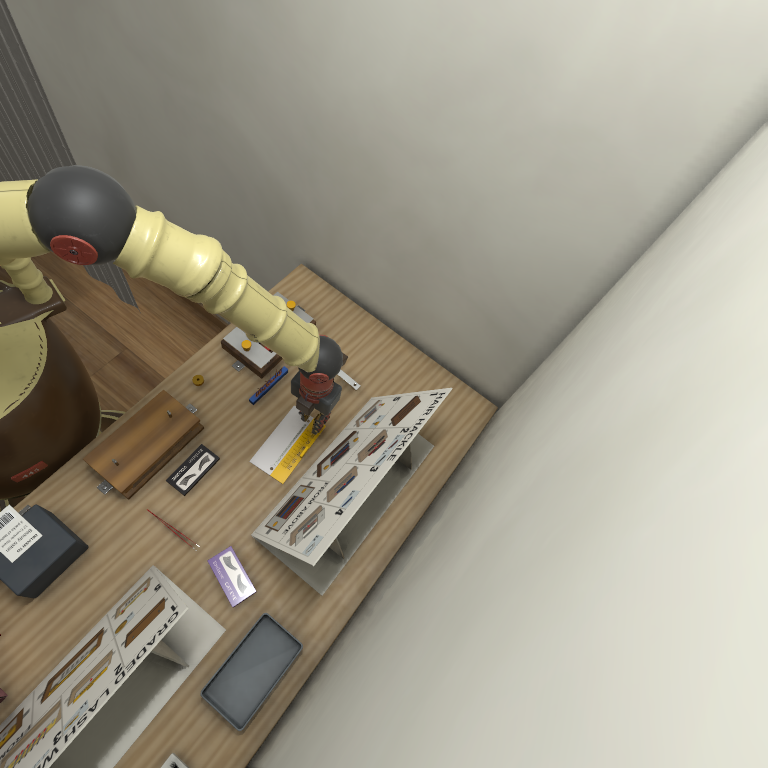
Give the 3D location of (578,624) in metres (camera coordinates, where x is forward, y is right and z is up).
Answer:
(0.192, 0.073, -0.091)

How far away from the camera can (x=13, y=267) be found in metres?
0.882

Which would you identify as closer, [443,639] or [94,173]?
[443,639]

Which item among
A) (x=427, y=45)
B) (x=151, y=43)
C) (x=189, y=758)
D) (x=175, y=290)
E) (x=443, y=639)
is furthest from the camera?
(x=151, y=43)

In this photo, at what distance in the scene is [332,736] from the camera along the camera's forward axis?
1.474ft

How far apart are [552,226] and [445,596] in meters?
0.667

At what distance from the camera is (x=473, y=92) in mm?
785

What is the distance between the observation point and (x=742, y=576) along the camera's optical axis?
13.2cm

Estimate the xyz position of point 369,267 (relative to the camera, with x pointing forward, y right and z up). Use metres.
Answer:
(1.249, -0.036, 0.286)

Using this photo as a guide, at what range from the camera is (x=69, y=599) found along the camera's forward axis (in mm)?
958

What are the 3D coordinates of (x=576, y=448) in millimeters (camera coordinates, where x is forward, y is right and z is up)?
(367, 139, -46)

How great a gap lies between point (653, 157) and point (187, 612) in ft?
3.590

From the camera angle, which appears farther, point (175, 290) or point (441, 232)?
point (441, 232)

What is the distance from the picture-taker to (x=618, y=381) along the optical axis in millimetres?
389

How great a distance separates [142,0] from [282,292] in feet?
2.227

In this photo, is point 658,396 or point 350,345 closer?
point 658,396

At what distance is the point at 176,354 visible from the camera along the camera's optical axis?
2063 millimetres

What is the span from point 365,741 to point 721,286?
1.235 feet

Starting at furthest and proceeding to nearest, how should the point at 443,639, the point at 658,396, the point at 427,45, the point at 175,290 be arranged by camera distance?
the point at 427,45 → the point at 175,290 → the point at 443,639 → the point at 658,396

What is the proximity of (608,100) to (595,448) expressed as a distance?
574mm

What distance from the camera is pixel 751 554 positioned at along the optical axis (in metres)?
0.134

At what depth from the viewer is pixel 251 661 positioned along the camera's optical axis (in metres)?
0.962

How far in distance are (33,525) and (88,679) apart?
316mm
